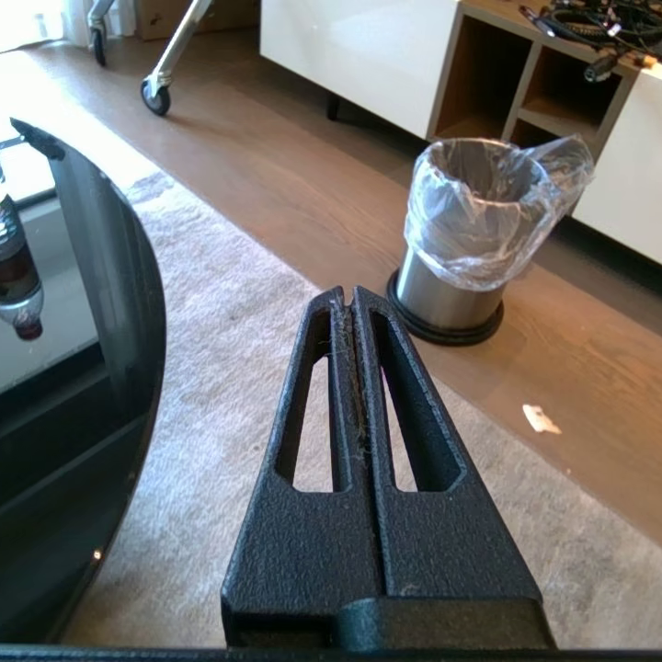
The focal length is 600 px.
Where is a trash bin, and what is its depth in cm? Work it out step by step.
Position in the image: (473, 237)
Endpoints: (412, 182), (530, 257)
Apparent size = sqrt((530 - 412)**2 + (257 - 182)**2) = 140 px
True size ~ 21.8 cm
Distance = focal length * true size / apparent size = 600 * 21.8 / 140 = 93.4 cm
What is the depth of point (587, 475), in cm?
92.6
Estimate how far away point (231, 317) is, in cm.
111.0
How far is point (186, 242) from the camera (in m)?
1.250
